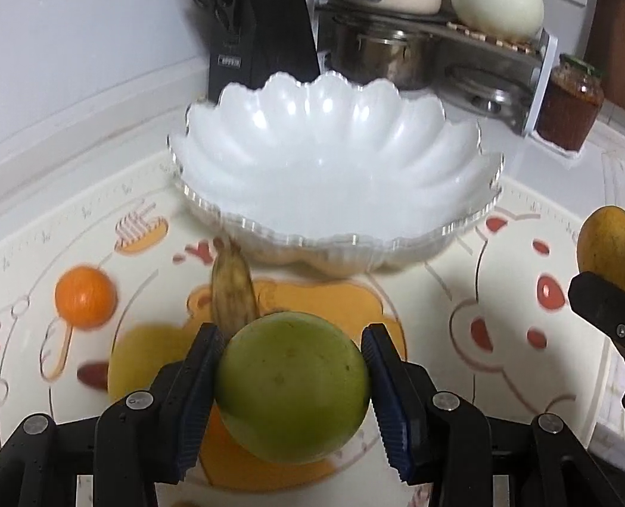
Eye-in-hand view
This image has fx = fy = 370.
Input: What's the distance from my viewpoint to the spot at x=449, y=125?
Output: 345 mm
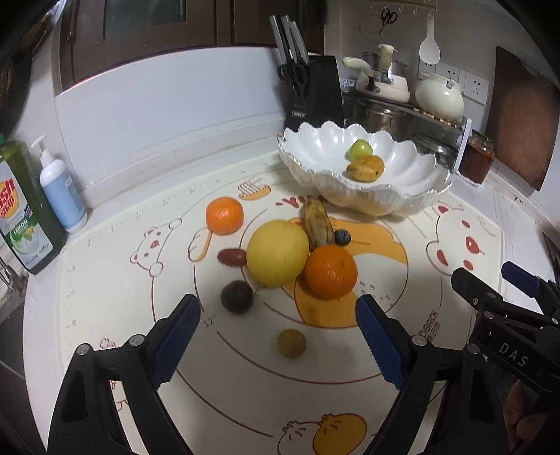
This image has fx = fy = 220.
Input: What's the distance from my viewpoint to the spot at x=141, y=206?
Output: 301 mm
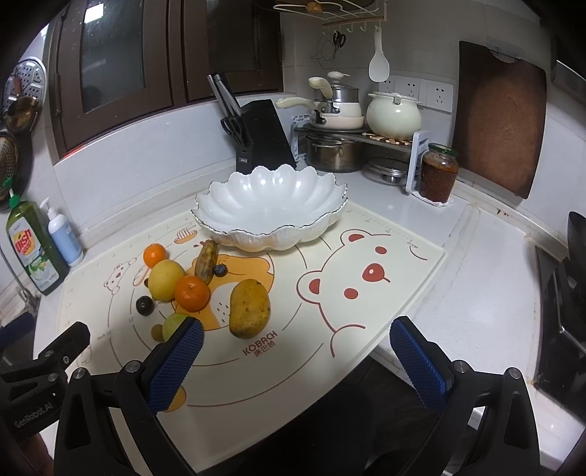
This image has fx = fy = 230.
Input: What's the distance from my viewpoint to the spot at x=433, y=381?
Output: 60 mm
